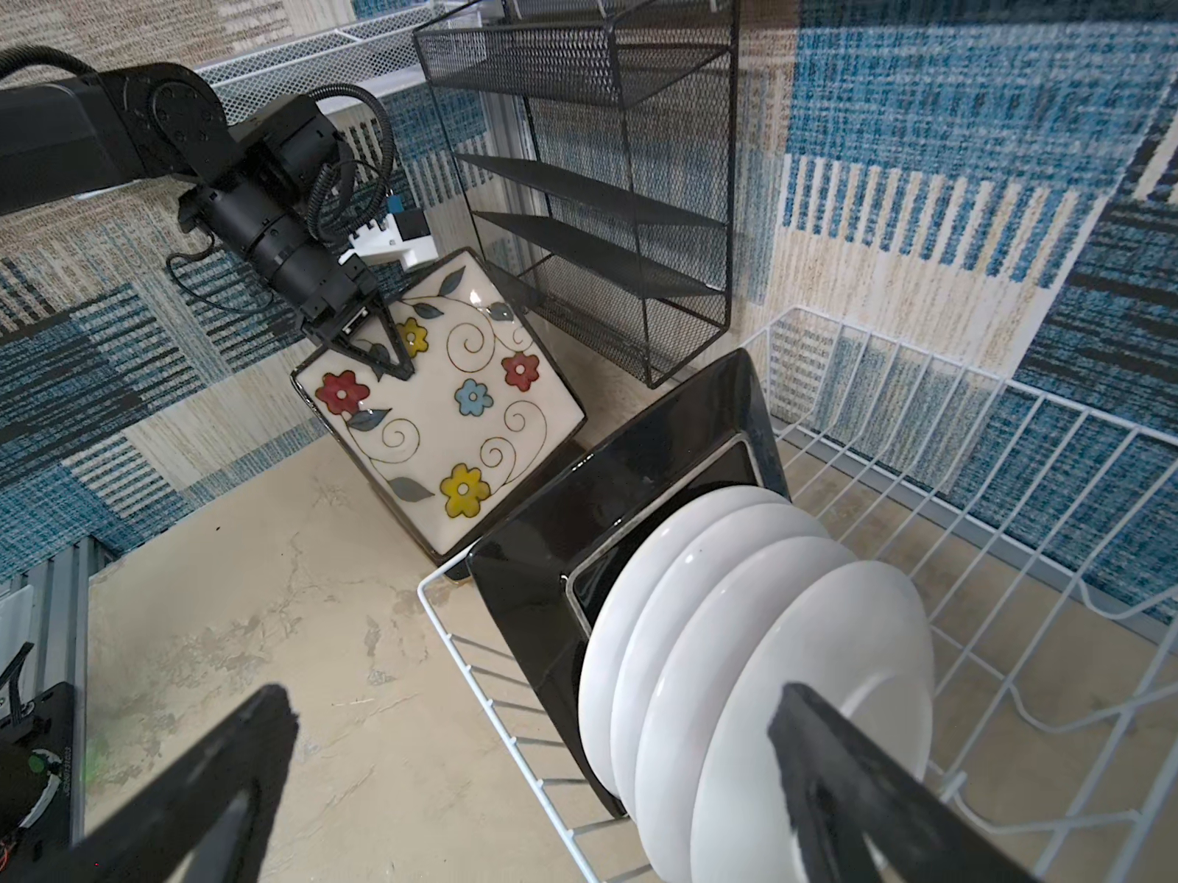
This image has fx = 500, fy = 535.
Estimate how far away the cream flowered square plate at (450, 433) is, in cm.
49.1
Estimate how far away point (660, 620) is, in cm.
24.8
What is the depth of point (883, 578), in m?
0.256
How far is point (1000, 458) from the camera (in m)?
0.408
